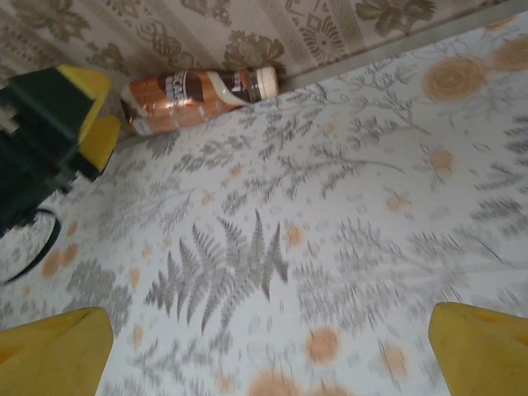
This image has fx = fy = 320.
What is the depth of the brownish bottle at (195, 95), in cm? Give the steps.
Actual size ≈ 16.3 cm
Opposite edges: (124, 112), (276, 78)
Size in pixels = √((276 - 124)² + (112 - 78)²) = 156 px
Distance = focal length · actual size / size in pixels = 320 · 16.3 / 156 = 33.4 cm
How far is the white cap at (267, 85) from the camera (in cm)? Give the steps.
Actual size ≈ 3.1 cm
Opposite edges: (264, 68), (271, 98)
Size in pixels = √((271 - 264)² + (98 - 68)²) = 31 px
Distance = focal length · actual size / size in pixels = 320 · 3.1 / 31 = 32.0 cm
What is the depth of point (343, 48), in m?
0.311
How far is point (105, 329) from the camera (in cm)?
9.1
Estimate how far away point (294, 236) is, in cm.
25.4
